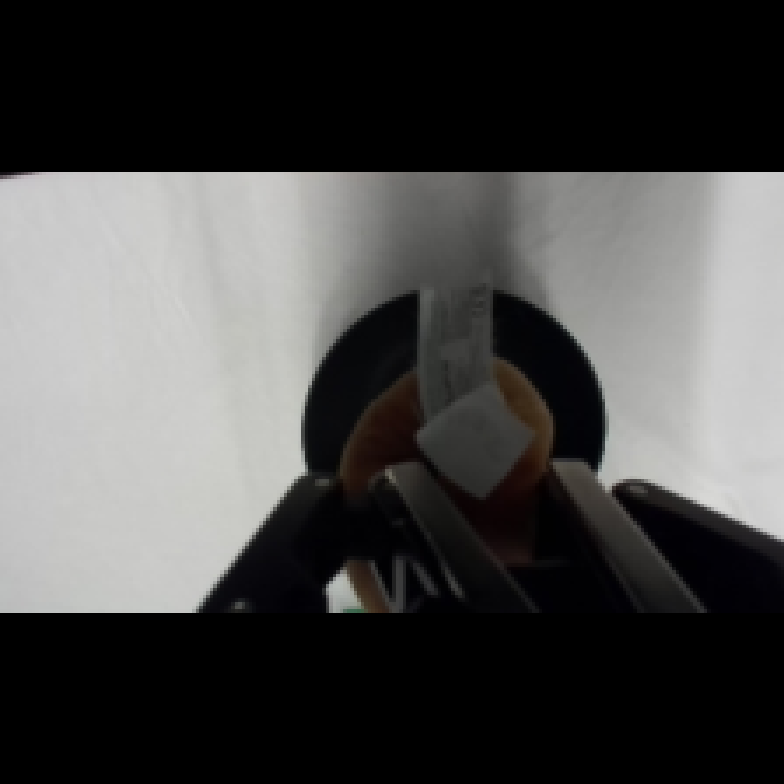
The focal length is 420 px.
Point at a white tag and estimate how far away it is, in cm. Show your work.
Pixel: (477, 439)
Edges: (448, 410), (510, 472)
Apparent span = sqrt((510 - 448)**2 + (472 - 410)**2) = 88 px
Real span ~ 2.5 cm
Depth = focal length * real span / apparent span = 420 * 2.5 / 88 = 11.9 cm
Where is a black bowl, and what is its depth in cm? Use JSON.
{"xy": [379, 348], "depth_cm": 23.4}
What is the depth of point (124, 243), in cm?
28.1
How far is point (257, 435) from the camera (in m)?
0.309
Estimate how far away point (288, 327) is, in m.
0.289
